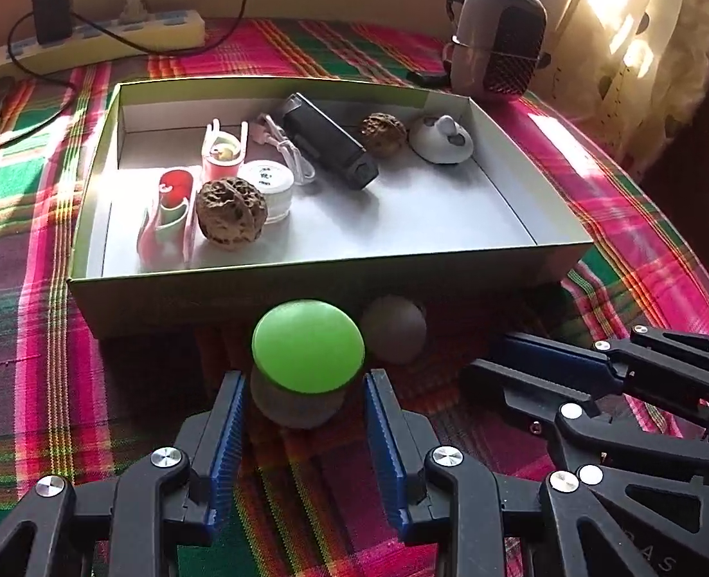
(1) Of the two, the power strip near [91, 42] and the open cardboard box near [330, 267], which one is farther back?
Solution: the power strip
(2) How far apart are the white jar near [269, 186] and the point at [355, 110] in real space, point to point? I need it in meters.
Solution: 0.112 meters
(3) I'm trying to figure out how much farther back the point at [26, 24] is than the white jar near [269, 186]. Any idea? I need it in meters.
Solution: 0.090 meters
